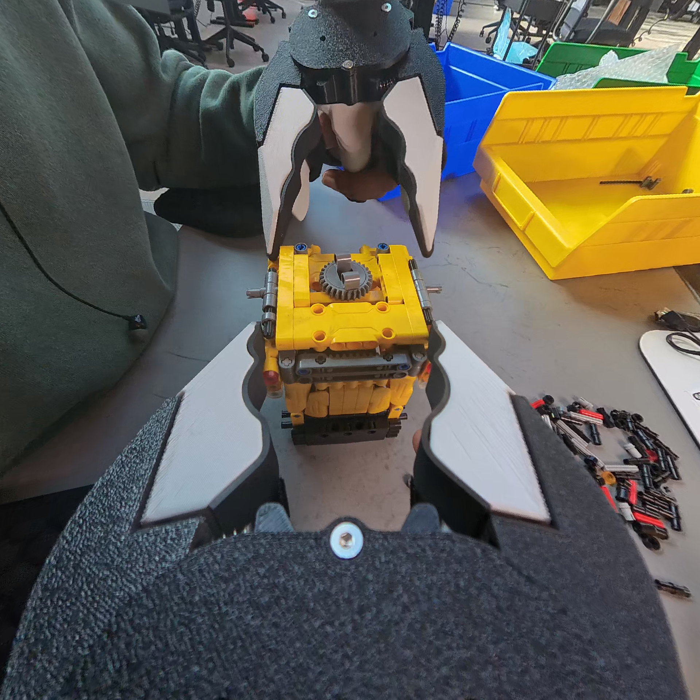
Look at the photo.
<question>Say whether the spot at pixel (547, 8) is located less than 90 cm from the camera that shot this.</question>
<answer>No</answer>
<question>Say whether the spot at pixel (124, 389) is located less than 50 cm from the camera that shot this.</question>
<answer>Yes</answer>
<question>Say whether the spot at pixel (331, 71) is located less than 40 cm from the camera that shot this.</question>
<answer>Yes</answer>
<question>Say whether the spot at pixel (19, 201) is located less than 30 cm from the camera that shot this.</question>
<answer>Yes</answer>
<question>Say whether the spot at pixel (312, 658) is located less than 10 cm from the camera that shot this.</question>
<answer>Yes</answer>
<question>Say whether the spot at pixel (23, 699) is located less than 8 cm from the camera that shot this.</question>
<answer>Yes</answer>
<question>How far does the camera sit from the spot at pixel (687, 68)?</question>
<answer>~54.0 cm</answer>
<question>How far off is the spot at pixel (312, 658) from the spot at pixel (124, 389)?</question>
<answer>~25.2 cm</answer>
